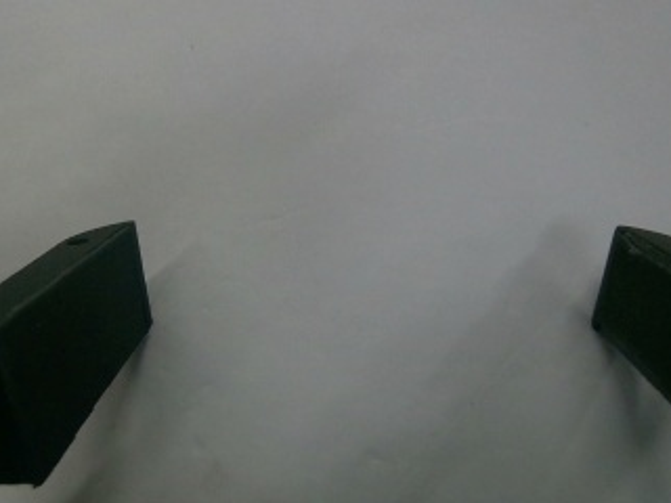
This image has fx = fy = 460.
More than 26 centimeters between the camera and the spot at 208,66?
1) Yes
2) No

2)

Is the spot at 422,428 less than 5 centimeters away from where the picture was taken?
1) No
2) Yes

1)

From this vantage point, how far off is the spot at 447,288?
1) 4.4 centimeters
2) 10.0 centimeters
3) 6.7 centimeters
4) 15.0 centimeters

2)

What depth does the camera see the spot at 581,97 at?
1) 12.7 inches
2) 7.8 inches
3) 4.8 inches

3)

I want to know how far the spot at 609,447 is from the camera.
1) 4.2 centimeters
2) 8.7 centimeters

2)

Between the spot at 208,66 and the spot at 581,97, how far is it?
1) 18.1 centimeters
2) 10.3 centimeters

2)

